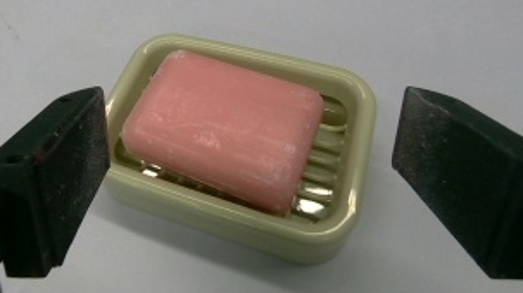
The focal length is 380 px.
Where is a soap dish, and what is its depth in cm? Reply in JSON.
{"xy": [302, 235], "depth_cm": 14.1}
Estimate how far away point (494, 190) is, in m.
0.069
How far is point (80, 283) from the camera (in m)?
0.168
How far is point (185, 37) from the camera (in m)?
0.200
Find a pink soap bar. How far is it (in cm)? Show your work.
Position in the image: (221, 123)
Endpoints: (138, 100), (307, 156)
Apparent size = sqrt((307 - 138)**2 + (156 - 100)**2) = 178 px
Actual size ~ 7.5 cm
Depth = focal length * actual size / apparent size = 380 * 7.5 / 178 = 16.0 cm
